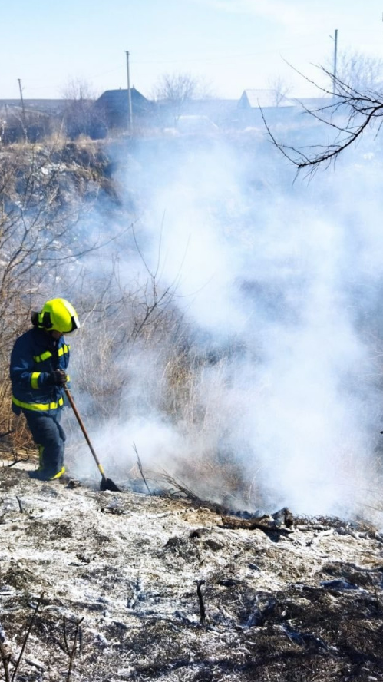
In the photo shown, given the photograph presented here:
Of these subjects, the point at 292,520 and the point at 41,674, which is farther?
the point at 292,520

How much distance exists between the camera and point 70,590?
3.15m

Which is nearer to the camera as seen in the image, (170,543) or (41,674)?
(41,674)

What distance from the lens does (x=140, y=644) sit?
2.81m

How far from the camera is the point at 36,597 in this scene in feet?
9.83

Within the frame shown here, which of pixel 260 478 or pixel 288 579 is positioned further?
pixel 260 478

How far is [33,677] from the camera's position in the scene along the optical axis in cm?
249

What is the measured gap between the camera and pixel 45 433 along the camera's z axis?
5.04 m

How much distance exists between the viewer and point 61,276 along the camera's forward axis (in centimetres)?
907

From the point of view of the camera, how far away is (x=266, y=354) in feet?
27.7

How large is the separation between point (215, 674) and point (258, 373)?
5.26m

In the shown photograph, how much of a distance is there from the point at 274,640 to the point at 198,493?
2472mm

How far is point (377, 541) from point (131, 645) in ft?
7.78

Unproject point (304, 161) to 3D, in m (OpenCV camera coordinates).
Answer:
(0.65, -1.03, 3.29)

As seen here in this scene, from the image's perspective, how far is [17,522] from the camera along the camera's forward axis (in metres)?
3.92

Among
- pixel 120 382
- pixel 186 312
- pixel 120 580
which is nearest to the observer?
pixel 120 580

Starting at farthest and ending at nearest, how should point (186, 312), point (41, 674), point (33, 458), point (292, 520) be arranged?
point (186, 312), point (33, 458), point (292, 520), point (41, 674)

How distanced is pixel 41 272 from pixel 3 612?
724cm

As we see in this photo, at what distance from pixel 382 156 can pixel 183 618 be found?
66.4 feet

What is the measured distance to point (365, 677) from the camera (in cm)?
268

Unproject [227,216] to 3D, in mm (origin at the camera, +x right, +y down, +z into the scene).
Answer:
(1195, -4112, 18820)

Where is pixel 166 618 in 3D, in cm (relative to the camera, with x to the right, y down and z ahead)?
(-14, 152, 303)

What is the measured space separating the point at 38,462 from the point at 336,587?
10.1ft
